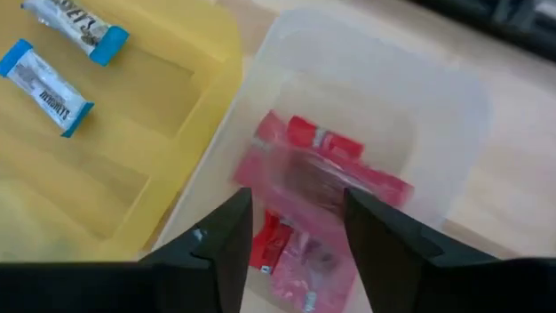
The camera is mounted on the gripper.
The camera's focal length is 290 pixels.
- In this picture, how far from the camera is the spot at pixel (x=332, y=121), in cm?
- Around 21.8 centimetres.
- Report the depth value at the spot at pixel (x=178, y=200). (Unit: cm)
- I'd say 22.0 centimetres.
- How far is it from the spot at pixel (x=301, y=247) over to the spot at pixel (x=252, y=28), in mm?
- They're about 171 millimetres apart.
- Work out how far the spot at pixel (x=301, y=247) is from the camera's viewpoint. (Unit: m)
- Depth: 0.199 metres.
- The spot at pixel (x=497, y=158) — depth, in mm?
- It's about 207 millimetres away.
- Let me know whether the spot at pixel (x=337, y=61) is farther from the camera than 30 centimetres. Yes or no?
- no
